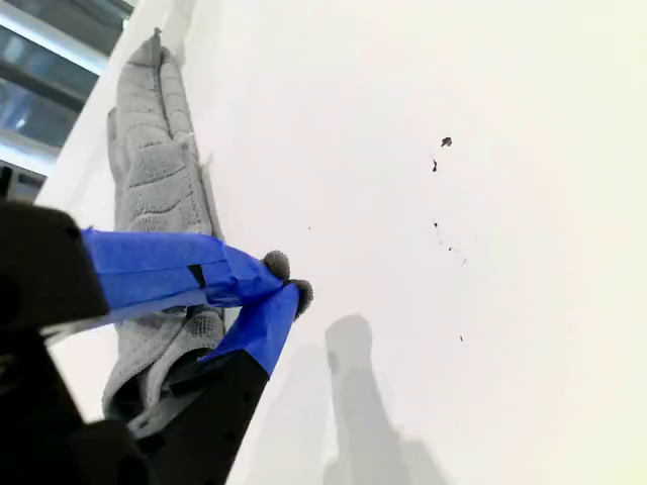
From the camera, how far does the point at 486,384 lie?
0.373ft

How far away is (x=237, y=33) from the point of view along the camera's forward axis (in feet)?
1.058

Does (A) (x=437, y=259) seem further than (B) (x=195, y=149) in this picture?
No

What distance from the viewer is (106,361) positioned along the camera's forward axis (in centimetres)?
28.8

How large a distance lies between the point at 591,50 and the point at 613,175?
0.038m

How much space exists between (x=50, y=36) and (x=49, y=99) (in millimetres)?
298

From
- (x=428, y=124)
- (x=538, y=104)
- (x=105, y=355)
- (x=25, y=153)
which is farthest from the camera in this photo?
(x=25, y=153)

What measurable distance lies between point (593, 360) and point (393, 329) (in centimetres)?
5.6

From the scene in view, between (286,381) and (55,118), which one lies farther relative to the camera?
(55,118)

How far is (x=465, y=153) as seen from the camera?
0.140 meters

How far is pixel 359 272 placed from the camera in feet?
0.521

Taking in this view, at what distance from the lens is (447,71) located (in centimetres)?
15.7

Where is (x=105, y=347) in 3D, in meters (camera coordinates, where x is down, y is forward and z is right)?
(0.068, 0.296, -0.143)

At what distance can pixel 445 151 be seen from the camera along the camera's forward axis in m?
0.147

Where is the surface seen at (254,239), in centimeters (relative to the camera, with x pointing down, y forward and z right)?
(-0.1, 21.7, -3.5)

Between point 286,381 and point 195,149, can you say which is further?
point 195,149

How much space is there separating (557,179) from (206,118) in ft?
0.835

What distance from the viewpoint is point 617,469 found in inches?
3.50

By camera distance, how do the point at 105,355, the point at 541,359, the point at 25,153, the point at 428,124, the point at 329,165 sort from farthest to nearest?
the point at 25,153 > the point at 105,355 > the point at 329,165 > the point at 428,124 > the point at 541,359

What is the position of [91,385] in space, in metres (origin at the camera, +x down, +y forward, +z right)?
(0.092, 0.294, -0.151)

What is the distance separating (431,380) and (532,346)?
0.030 m

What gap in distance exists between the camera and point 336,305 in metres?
0.162

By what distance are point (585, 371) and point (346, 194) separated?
4.06 inches
